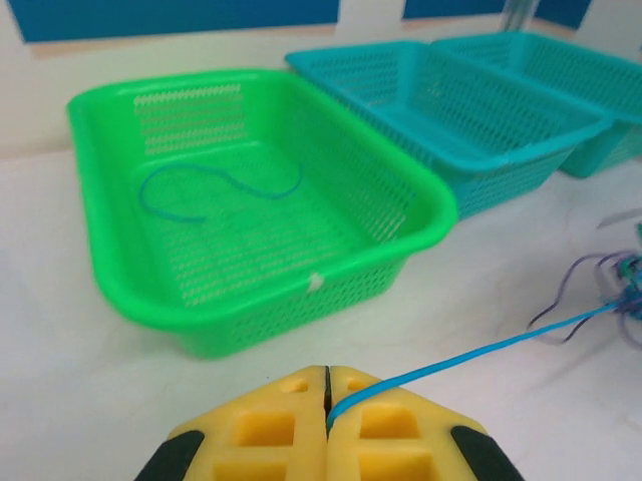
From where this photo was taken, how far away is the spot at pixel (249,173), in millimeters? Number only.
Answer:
486
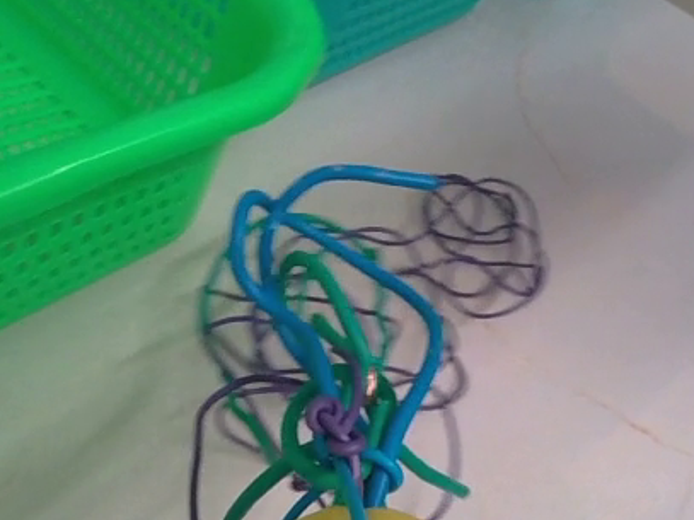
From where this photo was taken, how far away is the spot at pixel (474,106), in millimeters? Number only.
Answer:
398
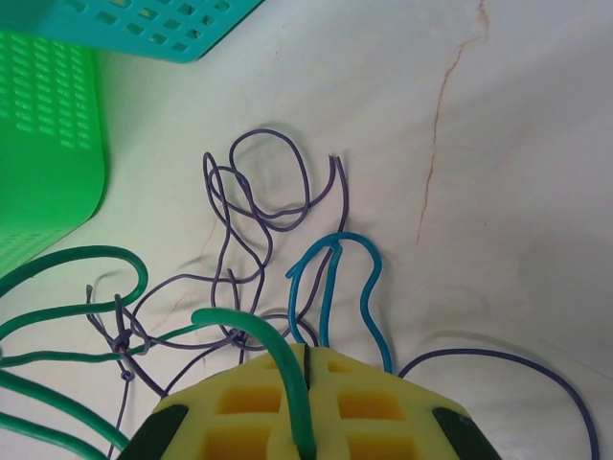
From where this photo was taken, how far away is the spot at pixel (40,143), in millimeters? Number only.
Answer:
207
